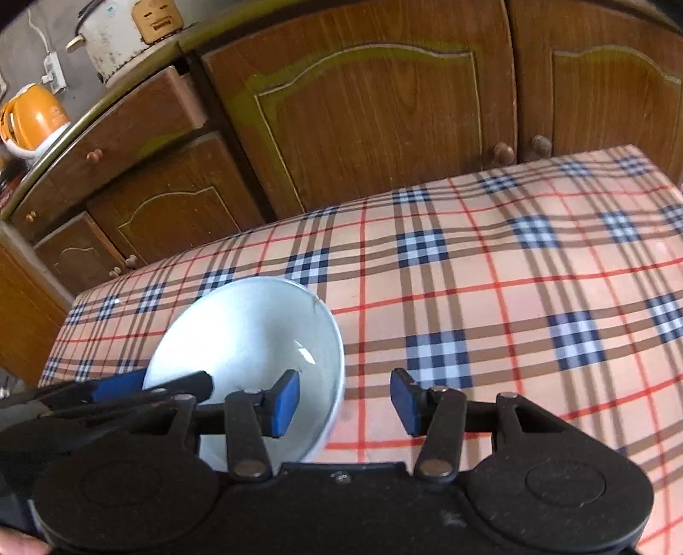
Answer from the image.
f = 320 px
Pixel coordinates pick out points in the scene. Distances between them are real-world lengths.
Input: Please determine how far apart the spot at (x=127, y=463) and the spot at (x=371, y=102) are. Roughly is fine.
Output: About 39 cm.
Input: Please verify whether the lens is less than 71 cm from the spot at (x=371, y=102).
Output: Yes.
Input: Report the depth value at the spot at (x=129, y=312). Roughly is fine.
Output: About 32 cm.
Input: Which of these is closer to the viewer: the spot at (x=193, y=344) or the spot at (x=524, y=228)?
Output: The spot at (x=193, y=344).
Input: Give an estimate of the distance between the spot at (x=220, y=248) and the spot at (x=524, y=228). Roughly is fine.
Output: About 31 cm.
Input: What's the length of the vector from the spot at (x=193, y=344) to the spot at (x=122, y=284)? Roughly is fine.
Output: About 28 cm.
Input: camera to the spot at (x=220, y=248) longer than camera to the spot at (x=127, y=463)?
Output: Yes.
Input: What depth would a depth sensor at the camera report for the spot at (x=122, y=284)? Roughly is fine.
Output: About 37 cm.
